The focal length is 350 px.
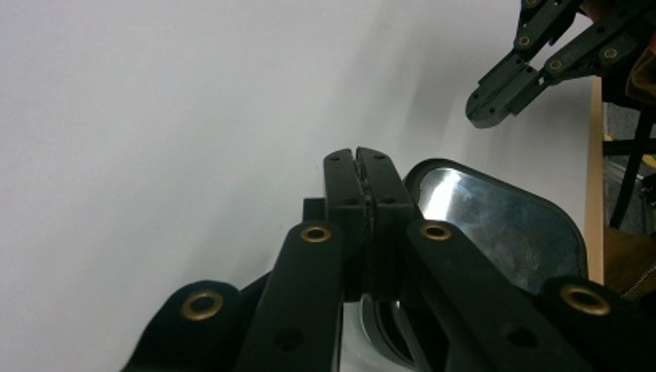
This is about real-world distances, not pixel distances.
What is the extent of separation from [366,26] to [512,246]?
0.794ft

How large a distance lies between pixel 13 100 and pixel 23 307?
0.388 feet

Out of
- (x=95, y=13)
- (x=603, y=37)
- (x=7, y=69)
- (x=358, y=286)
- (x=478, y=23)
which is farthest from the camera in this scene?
(x=478, y=23)

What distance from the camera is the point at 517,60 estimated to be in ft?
0.623

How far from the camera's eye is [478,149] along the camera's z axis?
0.847 feet

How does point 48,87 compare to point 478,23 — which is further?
point 478,23

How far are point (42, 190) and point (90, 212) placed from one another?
27 millimetres

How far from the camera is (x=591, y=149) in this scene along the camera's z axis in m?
0.287

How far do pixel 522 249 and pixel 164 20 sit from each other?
10.46 inches

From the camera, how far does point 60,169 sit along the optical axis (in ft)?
0.611

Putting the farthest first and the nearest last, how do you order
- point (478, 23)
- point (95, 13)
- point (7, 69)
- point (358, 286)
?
point (478, 23)
point (95, 13)
point (7, 69)
point (358, 286)

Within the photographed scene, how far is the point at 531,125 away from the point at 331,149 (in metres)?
0.175

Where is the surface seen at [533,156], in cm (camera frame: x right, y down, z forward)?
(15.9, -2.3, 26.7)

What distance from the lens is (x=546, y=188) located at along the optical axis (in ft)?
0.838

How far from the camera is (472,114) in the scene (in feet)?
0.658

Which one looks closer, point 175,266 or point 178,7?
point 175,266

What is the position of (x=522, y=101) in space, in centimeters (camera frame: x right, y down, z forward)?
(10.9, -4.7, 19.3)

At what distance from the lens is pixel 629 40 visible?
0.548ft

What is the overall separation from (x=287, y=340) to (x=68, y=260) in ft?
0.549

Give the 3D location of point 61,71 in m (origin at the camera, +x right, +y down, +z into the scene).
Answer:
(-0.163, -0.070, 0.212)

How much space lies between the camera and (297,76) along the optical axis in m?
0.252

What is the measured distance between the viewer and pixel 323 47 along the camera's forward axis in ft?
0.886

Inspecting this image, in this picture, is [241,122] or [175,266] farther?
[241,122]
